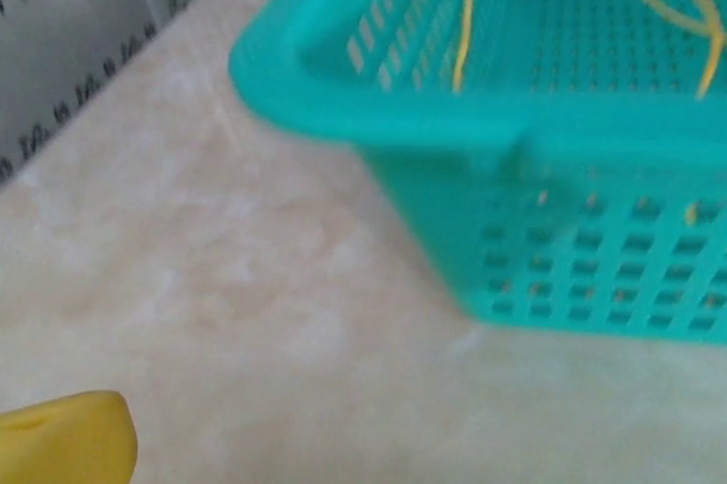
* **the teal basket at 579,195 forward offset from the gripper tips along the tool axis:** 1.4 inches
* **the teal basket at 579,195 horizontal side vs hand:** Right
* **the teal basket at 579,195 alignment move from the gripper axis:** Right 1.1 inches, up 0.9 inches
